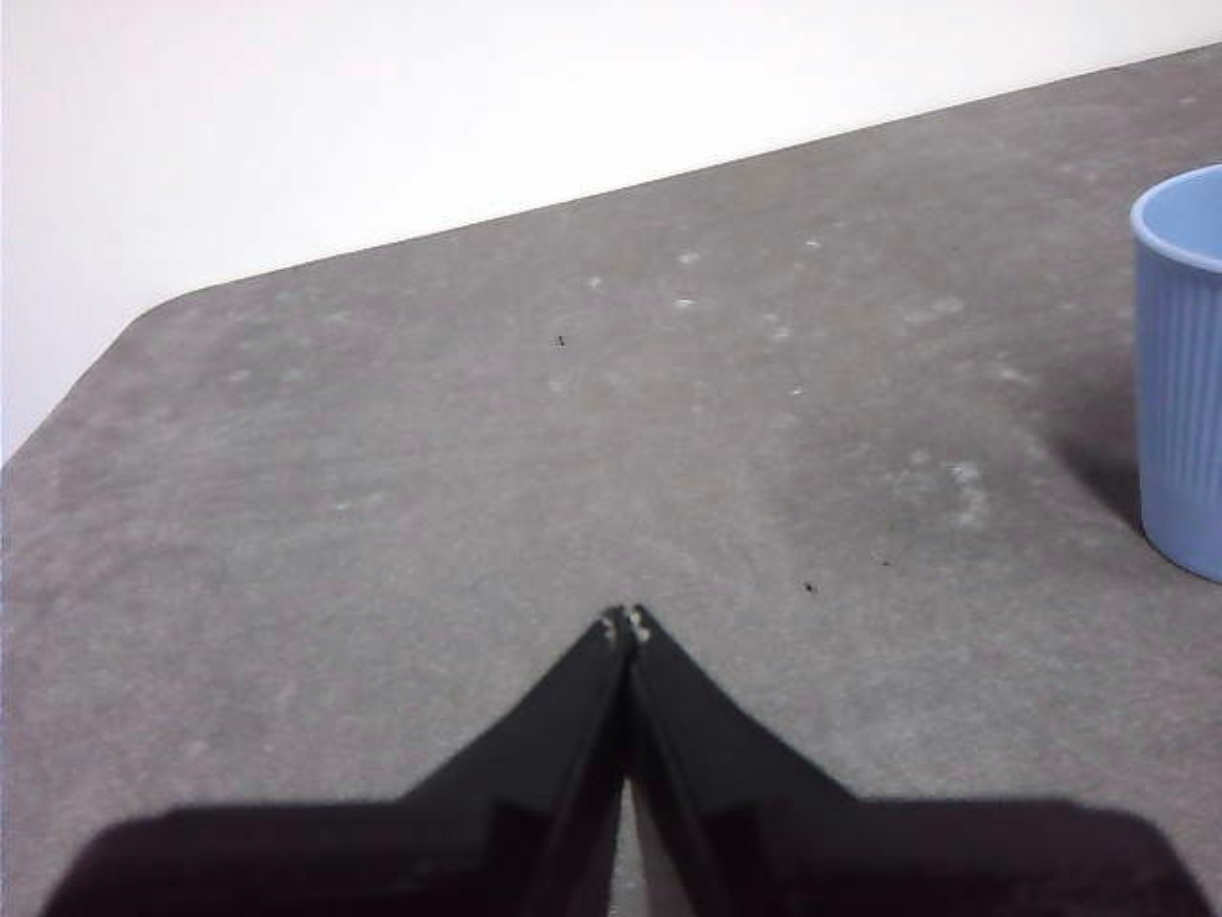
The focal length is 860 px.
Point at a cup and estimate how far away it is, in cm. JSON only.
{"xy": [1177, 214], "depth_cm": 25.5}
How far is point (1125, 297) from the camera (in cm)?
41.8
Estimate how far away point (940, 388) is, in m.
0.384
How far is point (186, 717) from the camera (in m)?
0.306
